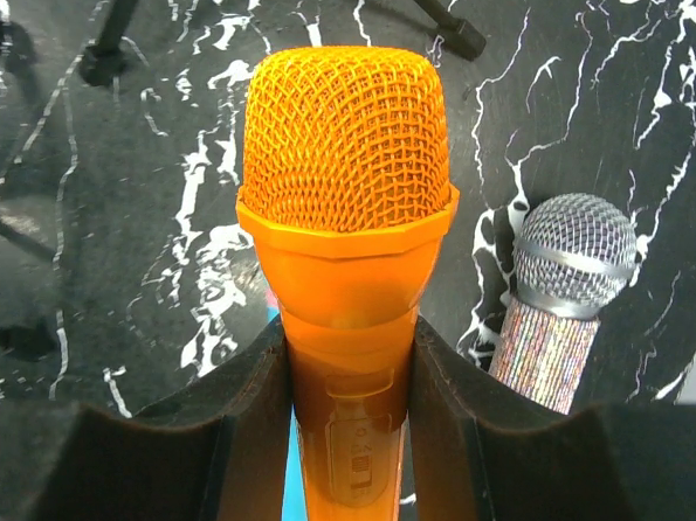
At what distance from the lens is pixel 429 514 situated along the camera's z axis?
0.100 metres

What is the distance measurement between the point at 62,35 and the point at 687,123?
0.299 meters

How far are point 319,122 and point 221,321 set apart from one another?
18.1 centimetres

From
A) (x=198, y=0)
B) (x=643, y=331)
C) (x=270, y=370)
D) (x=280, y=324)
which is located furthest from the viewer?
(x=643, y=331)

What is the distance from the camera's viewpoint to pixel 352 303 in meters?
0.093

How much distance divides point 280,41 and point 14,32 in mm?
122

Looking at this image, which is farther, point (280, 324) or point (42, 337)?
point (42, 337)

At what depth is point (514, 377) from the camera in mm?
211

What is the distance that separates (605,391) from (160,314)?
24.4 centimetres

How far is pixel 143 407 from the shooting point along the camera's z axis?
252 millimetres

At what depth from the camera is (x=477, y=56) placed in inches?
8.09

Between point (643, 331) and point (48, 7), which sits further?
point (643, 331)

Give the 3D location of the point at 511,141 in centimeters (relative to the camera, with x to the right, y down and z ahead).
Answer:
(7.9, -5.8, 22.1)

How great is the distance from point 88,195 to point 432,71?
202 millimetres

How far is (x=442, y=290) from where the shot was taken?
0.236m

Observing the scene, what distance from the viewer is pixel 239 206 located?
0.094m

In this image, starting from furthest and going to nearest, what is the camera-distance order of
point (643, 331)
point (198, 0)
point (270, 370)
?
point (643, 331), point (198, 0), point (270, 370)

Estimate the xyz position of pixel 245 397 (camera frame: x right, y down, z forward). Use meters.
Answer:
(-0.018, 0.025, 0.082)

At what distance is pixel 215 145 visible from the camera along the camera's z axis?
22.3 centimetres

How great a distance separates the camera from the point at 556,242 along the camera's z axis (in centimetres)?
18.7

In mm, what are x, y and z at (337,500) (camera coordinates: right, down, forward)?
(-3, 69, 130)

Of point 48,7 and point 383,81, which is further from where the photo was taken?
point 48,7

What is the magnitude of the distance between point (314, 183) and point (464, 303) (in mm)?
172
